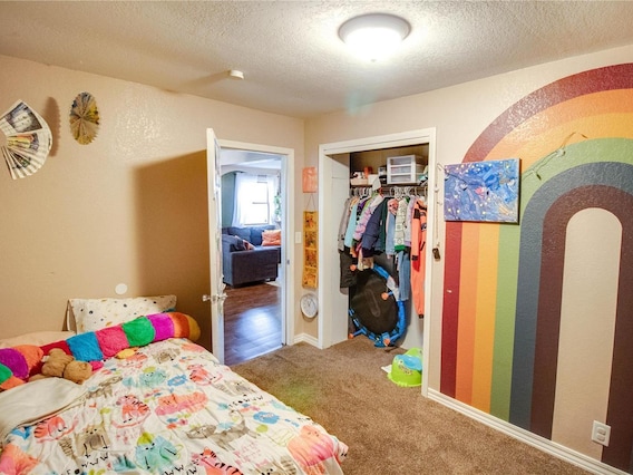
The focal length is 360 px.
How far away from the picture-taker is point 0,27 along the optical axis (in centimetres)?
170

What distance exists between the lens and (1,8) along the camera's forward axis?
5.01 feet

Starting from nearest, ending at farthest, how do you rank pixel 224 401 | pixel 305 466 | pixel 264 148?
1. pixel 305 466
2. pixel 224 401
3. pixel 264 148

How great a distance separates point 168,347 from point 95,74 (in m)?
1.83

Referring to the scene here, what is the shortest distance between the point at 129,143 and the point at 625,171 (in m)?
3.01

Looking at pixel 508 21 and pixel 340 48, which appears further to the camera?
pixel 340 48

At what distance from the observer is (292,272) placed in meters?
3.63

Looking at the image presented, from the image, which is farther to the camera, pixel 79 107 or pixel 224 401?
pixel 79 107

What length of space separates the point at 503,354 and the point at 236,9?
8.00 feet

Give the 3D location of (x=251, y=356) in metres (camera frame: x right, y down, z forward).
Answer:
(-0.62, 1.14, 3.44)

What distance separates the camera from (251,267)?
6140mm

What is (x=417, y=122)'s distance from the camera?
2682 millimetres

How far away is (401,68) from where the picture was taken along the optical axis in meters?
2.16

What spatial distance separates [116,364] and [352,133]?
8.10 ft

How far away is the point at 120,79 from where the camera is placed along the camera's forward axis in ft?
8.04

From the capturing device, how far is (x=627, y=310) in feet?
6.04

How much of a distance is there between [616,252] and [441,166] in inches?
44.1

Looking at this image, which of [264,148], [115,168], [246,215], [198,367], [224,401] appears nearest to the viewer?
[224,401]

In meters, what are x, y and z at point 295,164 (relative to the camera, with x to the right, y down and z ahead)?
(-0.20, -0.73, 3.56)

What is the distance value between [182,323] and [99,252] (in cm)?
74

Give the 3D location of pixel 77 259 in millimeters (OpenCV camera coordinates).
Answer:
(-1568, 143, 2368)

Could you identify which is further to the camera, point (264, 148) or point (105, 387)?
point (264, 148)

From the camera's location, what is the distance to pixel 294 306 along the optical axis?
370 cm
